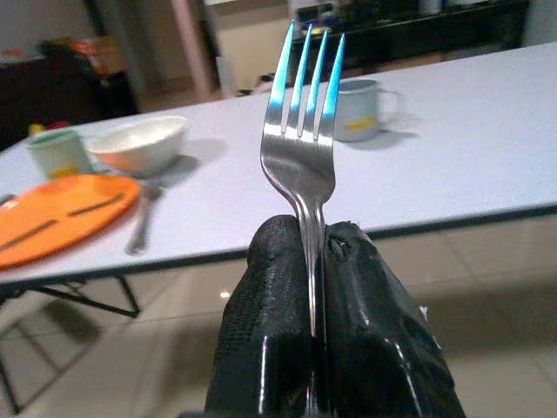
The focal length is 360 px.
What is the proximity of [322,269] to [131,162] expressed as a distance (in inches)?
19.02

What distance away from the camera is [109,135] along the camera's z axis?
55.6cm

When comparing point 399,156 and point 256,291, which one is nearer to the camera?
point 256,291

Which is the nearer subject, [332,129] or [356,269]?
[356,269]

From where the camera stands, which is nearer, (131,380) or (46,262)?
(46,262)

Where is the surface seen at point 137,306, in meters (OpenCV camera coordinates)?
(-0.501, 0.329, 1.209)

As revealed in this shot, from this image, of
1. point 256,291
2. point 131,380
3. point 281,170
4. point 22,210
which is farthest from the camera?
point 131,380

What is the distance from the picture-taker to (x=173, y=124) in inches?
22.97

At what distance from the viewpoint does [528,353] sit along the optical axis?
911mm

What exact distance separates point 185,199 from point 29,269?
176 millimetres

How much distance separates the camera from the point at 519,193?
34.2 cm

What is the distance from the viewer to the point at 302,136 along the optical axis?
0.122 metres

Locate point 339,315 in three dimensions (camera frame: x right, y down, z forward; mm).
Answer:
(10, 19, 63)

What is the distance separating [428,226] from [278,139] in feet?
0.816

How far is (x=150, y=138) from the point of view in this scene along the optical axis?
587 mm

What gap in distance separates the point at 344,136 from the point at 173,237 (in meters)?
0.285

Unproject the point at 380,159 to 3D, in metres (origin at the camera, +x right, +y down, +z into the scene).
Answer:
(0.125, -0.065, 0.452)

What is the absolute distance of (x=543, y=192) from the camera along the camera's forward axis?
33.7 centimetres

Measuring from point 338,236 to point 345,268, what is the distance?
0.046ft

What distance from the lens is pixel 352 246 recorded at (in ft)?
0.251

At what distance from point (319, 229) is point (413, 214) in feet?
0.854

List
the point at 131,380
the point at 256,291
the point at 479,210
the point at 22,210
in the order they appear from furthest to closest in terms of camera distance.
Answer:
the point at 131,380
the point at 22,210
the point at 479,210
the point at 256,291

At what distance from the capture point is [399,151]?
0.466m
